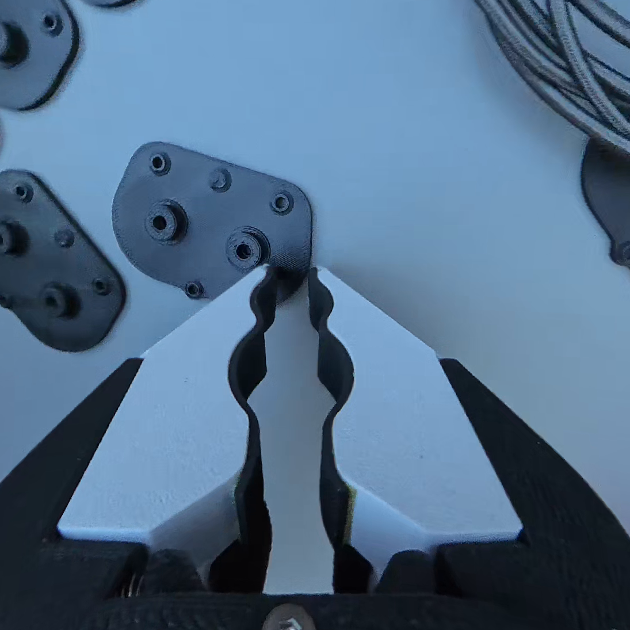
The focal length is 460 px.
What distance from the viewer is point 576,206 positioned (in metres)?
0.139

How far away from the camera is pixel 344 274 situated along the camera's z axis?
15.5cm

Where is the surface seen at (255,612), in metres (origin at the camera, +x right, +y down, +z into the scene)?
(-0.007, 0.033, 0.052)

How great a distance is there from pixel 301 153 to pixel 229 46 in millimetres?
39

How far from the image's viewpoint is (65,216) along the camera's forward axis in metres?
0.163

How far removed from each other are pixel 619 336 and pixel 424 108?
0.299 ft

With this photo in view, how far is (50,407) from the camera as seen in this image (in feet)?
0.615

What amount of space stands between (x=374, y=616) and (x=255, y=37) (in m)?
0.150

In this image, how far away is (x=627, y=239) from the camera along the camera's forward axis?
0.447 feet

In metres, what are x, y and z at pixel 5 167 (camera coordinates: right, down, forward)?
(-0.114, -0.054, 0.165)

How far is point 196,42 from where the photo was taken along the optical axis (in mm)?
144

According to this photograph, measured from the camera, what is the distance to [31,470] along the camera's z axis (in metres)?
0.071

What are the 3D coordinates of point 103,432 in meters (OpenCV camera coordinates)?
(-0.036, 0.020, 0.078)

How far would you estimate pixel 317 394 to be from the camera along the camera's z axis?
0.167m

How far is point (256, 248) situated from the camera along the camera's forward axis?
15.1 cm
